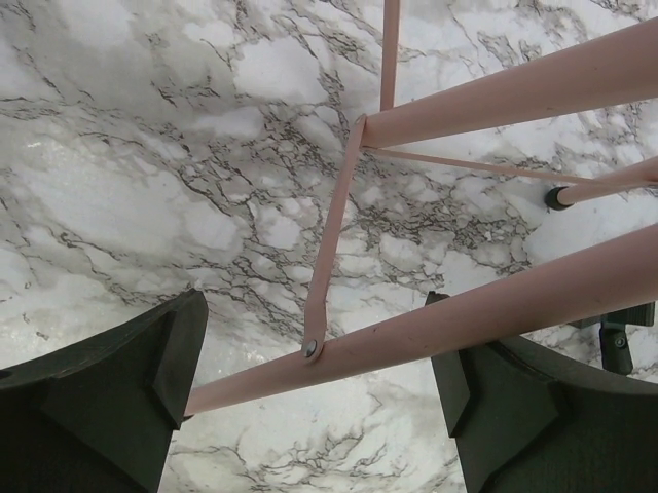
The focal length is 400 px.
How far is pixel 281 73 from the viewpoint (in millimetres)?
245

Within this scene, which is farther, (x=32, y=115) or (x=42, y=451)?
(x=32, y=115)

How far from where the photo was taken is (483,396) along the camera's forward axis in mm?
95

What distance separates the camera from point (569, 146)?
349mm

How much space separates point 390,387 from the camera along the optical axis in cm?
31.0

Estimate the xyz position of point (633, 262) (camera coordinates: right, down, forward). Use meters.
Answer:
(0.058, 0.002, 0.077)

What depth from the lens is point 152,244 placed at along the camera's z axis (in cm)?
23.0

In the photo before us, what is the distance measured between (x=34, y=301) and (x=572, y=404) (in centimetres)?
24.7

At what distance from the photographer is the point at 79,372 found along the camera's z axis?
0.249 ft

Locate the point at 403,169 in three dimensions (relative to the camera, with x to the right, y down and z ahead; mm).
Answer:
(51, -58, 288)

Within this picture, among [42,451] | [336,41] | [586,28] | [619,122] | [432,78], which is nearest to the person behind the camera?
[42,451]

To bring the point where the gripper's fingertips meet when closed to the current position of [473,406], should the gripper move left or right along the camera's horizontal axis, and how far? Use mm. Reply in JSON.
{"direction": "right", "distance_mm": 42}

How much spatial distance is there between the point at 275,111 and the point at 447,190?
14.2cm

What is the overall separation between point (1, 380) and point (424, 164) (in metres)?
0.27

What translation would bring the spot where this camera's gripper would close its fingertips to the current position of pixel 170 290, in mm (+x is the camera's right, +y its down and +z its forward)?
(-89, 4, 89)

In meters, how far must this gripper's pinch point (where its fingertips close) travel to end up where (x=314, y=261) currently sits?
0.12

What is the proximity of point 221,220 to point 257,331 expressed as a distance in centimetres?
7.5

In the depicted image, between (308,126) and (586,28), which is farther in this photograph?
(586,28)

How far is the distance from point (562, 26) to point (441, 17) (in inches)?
4.83

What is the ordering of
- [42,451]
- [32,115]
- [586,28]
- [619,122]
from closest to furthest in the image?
[42,451], [32,115], [586,28], [619,122]

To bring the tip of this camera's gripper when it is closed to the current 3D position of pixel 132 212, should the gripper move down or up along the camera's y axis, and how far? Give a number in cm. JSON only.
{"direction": "up", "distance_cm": 4.1}

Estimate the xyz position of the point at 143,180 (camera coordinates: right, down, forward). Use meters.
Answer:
(-0.106, -0.040, 0.224)

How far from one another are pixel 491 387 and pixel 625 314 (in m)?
0.35

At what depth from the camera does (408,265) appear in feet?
0.99

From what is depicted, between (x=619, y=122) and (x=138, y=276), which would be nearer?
(x=138, y=276)

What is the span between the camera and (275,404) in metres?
0.27

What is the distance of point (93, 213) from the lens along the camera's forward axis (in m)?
0.22
